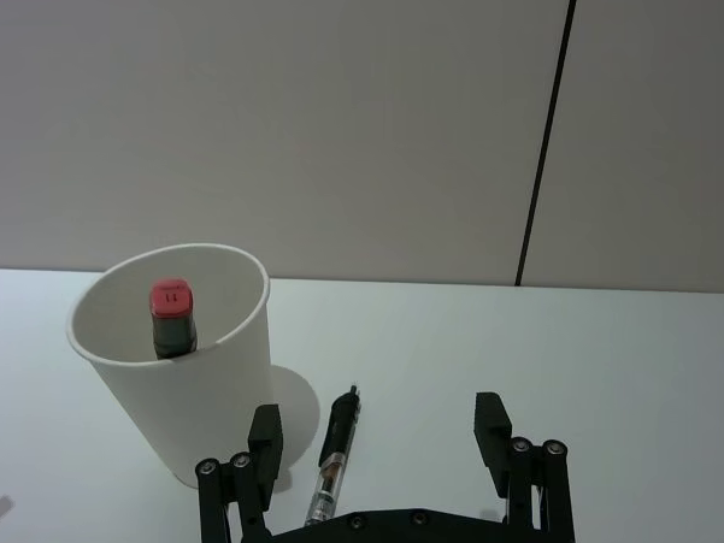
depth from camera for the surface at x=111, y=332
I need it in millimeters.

Seen from the camera, the surface at x=111, y=332 lies at a depth of 228 millimeters.

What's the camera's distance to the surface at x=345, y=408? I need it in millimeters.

The surface at x=345, y=408 appears at a camera distance of 284 millimeters.

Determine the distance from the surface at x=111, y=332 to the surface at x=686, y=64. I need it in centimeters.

From the surface at x=111, y=332 to the surface at x=686, y=64 it is 36.4 centimeters.

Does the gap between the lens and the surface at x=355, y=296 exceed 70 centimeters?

No

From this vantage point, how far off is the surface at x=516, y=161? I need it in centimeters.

The camera sees the surface at x=516, y=161 at a depth of 33.9 centimeters.

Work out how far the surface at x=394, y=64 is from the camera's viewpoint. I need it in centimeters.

The surface at x=394, y=64 is at a depth of 30.6 centimeters.

